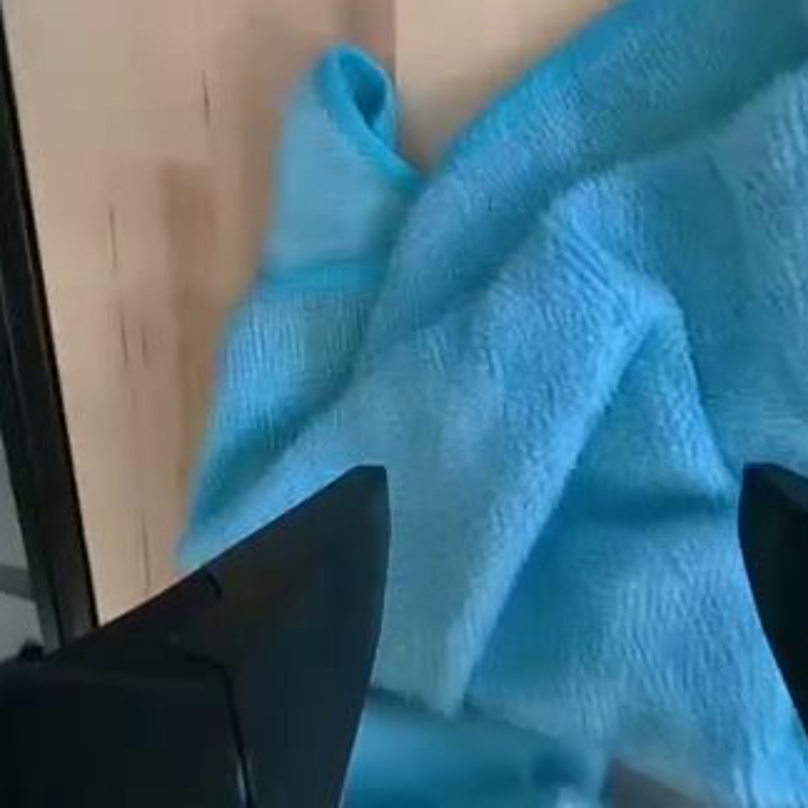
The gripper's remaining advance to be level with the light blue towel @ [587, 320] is 4 cm.
